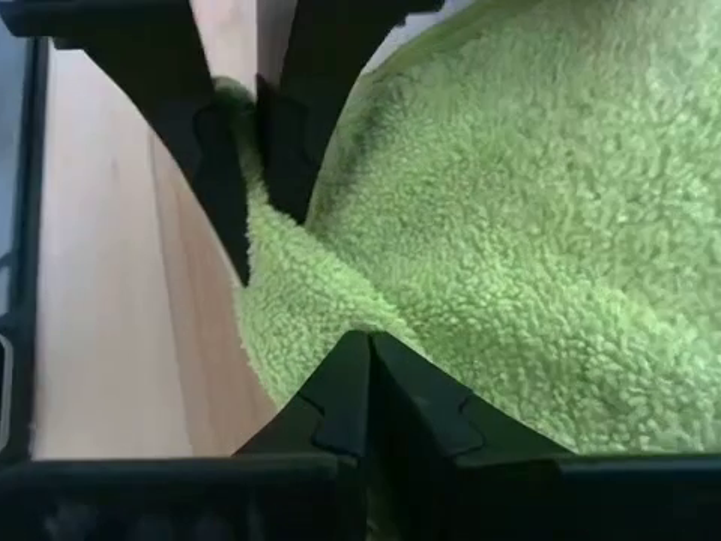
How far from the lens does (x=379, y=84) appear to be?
14.0 centimetres

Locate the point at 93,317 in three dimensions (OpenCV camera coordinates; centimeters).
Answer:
(-9.2, 1.6, 16.2)

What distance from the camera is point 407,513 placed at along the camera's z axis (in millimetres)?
82

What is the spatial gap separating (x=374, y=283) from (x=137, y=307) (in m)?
0.08

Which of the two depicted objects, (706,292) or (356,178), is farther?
(356,178)

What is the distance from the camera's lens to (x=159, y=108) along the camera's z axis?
0.09 m

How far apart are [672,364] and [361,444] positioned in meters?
0.07

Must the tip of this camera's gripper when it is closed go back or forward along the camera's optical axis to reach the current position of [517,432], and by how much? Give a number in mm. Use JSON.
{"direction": "back", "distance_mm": 44}

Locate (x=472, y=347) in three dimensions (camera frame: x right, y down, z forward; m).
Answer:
(0.024, 0.017, 0.107)

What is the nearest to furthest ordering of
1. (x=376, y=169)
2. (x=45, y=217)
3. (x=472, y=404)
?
(x=472, y=404) < (x=376, y=169) < (x=45, y=217)

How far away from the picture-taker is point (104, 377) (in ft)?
0.49

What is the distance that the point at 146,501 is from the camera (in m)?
0.03

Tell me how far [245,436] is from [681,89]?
130 mm

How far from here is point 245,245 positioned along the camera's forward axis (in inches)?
4.88

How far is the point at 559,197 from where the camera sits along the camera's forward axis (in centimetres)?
11.6

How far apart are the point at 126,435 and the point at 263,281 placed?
0.07 m

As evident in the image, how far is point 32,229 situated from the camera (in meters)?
0.20

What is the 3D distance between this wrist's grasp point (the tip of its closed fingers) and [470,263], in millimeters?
30

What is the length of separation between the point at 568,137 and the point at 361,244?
0.06 meters

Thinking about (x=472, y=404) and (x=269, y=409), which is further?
(x=269, y=409)

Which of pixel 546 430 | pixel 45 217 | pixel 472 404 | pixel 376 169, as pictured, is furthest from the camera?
pixel 45 217

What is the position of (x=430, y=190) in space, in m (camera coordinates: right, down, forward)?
(0.018, -0.021, 0.127)

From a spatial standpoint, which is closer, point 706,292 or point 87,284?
point 706,292

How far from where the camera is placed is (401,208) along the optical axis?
0.418ft

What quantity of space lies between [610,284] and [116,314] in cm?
14.4

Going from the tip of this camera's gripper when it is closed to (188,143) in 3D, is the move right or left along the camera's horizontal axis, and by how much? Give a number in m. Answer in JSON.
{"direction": "left", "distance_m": 0.040}

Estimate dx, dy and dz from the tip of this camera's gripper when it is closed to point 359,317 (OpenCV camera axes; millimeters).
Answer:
(-4, -8, 2)
